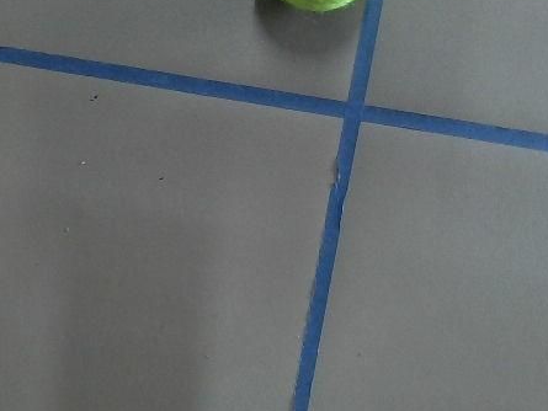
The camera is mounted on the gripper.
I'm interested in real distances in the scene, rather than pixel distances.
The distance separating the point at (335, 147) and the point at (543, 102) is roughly 126 millimeters.
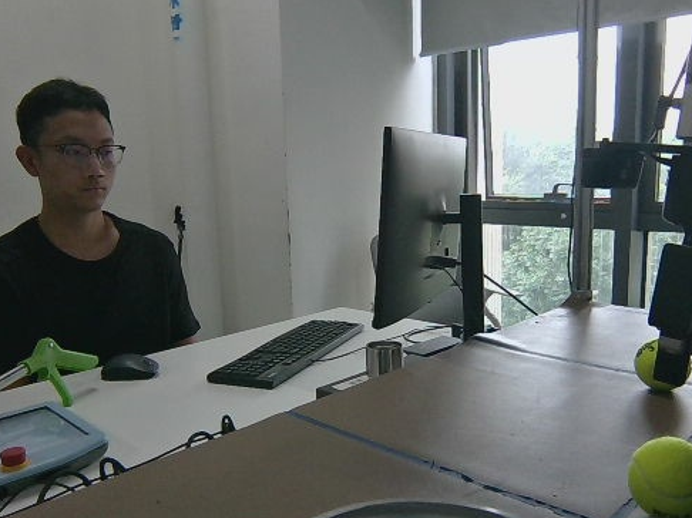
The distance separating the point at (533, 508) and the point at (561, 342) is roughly 554 millimeters.
